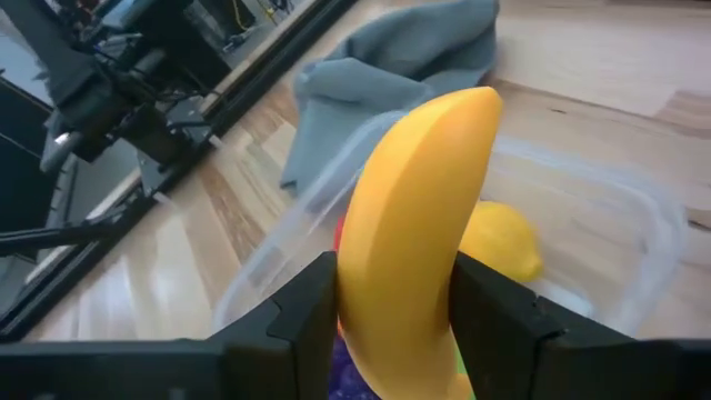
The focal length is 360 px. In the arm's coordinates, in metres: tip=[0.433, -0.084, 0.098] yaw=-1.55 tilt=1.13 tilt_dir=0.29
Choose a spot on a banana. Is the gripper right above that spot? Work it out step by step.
Banana: at (418, 188)
Spot straight below the gripper: (391, 263)
Gap right in the picture ~ 0.019 m
Gap up in the picture ~ 0.000 m
Picture right, in the arm's axes = (cos(yaw), sin(yaw)) = (cos(-1.55), sin(-1.55)) = (0.021, -1.000)
Picture up, in the arm's axes = (-sin(yaw), cos(yaw)) = (1.000, 0.021)
Move = gap right * picture right + gap up * picture up = 0.019 * (0.021, -1.000) + 0.000 * (1.000, 0.021) = (0.000, -0.019) m
Target = tip + move = (0.433, -0.084) + (0.000, -0.019) = (0.433, -0.103) m
Distance to move = sqrt(0.000**2 + (-0.019)**2) = 0.019 m
Lined up (within 0.02 m)? 0.019 < 0.02, so yes
